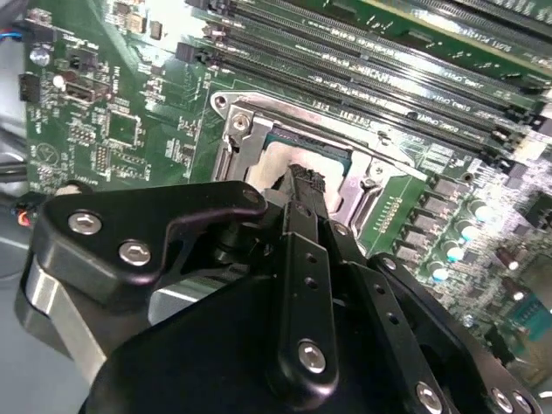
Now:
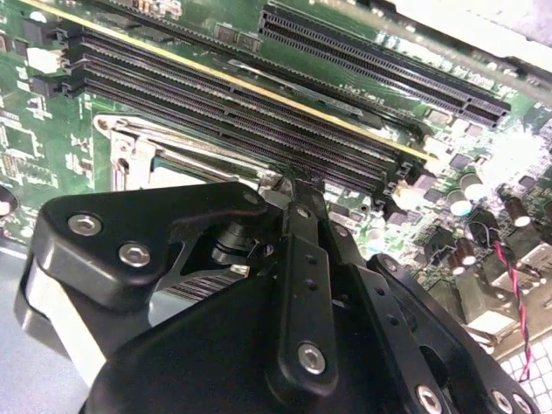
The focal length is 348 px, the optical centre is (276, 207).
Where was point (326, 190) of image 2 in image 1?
[432, 161]
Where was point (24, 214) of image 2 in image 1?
hidden
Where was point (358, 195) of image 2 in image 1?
[464, 162]
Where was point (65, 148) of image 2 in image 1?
[168, 134]
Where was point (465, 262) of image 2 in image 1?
out of view
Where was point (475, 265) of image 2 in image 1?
out of view
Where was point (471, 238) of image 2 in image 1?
out of view
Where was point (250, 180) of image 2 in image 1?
[358, 154]
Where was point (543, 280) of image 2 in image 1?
out of view
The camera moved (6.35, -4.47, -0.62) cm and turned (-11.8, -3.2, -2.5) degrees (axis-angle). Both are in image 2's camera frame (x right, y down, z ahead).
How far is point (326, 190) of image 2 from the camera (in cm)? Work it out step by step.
Same point in image 1: (432, 161)
Lens distortion: small
Without the rotation = (432, 161) rotated by (11.8, 3.2, 2.5) degrees = (468, 91)
Disparity in x = 468 - 326 = 142 px
Pixels from centre = 468 - 276 = 192 px
Depth = (focal length * move right - pixels from centre * move ahead) / disparity = (348 * 6.35 - 192 * (-0.62)) / 142 = (2209.8 - (-119.04)) / 142 = 2328.84 / 142 = 16.4 cm
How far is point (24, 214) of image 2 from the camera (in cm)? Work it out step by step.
Same point in image 1: hidden, so can't triangulate
Estimated depth ≈ 21.0 cm
